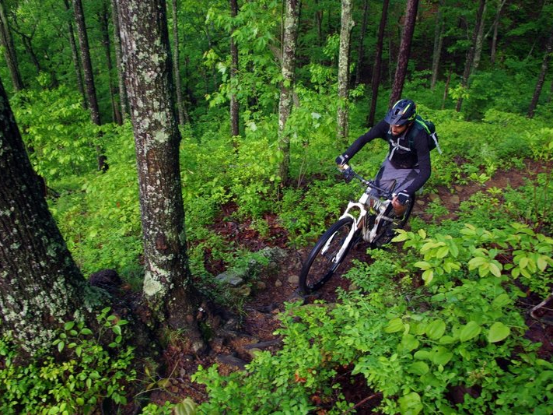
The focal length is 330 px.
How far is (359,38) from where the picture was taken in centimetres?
2205

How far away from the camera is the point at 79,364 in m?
3.15

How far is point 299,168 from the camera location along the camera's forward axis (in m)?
8.07

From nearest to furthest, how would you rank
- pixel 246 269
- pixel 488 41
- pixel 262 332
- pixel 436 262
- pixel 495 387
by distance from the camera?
pixel 495 387, pixel 436 262, pixel 262 332, pixel 246 269, pixel 488 41

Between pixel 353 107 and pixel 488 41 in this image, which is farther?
pixel 488 41

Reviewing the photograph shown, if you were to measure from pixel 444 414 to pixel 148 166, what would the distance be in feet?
10.3

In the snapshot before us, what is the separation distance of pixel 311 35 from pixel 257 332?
2225 cm

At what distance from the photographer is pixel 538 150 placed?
7.96 metres

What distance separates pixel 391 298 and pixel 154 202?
2709mm

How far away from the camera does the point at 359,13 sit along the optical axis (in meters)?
22.0

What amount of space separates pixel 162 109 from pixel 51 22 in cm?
2431

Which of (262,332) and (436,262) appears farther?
(262,332)

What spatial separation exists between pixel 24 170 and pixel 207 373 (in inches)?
95.0

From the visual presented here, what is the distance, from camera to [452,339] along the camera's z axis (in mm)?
2259

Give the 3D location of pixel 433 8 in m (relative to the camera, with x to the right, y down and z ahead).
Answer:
(13.61, -17.16, 28.40)

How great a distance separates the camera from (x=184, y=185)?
6629 millimetres

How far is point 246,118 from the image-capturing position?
697 cm

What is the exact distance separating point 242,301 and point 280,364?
6.00ft

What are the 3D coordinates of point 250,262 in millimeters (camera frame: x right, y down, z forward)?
(-406, 867, 5283)

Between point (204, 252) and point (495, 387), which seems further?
point (204, 252)

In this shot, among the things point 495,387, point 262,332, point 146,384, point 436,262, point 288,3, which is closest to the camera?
point 495,387

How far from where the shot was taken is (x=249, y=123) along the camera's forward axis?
6.59 metres

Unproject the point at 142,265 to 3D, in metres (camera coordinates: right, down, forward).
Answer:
(-2.00, 0.87, 5.01)
